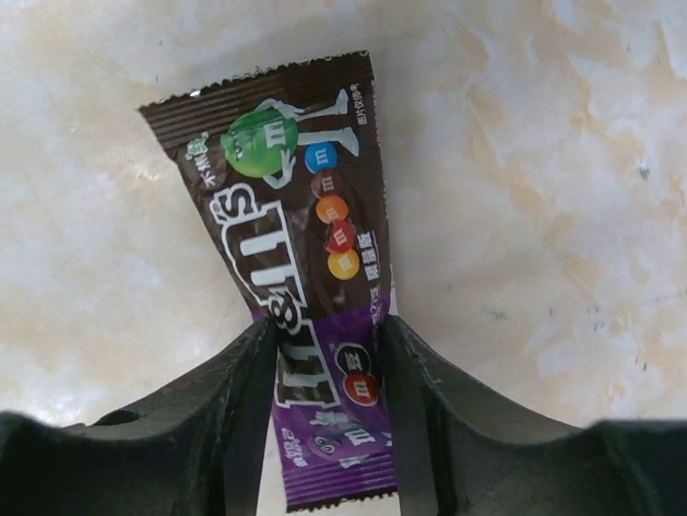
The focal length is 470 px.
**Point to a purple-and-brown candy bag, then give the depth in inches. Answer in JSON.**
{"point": [299, 247], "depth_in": 5.2}

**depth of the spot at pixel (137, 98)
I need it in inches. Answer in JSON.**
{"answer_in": 5.4}

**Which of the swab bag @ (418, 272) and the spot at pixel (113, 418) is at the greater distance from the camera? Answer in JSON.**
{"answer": null}

